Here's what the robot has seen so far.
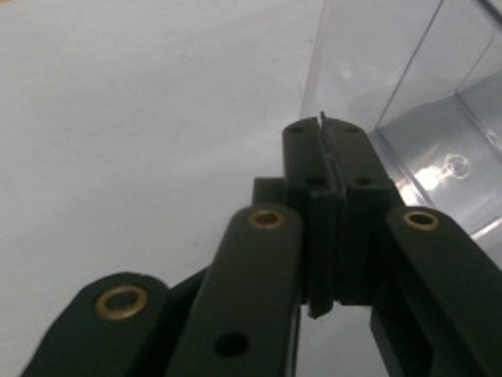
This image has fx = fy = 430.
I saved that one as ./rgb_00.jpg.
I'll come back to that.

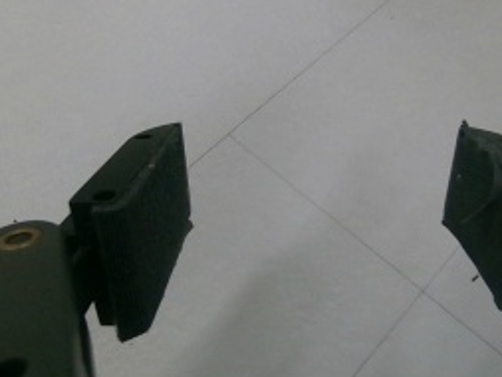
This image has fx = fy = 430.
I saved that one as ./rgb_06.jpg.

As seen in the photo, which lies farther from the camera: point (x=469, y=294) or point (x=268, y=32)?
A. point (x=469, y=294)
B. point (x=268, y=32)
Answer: B
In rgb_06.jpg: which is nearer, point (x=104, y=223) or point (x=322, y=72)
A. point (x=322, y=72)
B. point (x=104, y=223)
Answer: B
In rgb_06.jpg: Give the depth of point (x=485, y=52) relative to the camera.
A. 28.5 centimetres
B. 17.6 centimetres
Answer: B
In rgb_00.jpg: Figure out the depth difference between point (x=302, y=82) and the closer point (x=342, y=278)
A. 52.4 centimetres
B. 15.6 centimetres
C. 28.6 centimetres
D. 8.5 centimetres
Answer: D
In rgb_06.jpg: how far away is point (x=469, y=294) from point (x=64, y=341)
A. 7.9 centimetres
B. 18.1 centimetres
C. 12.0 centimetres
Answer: C
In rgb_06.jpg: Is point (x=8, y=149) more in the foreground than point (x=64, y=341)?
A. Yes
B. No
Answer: B
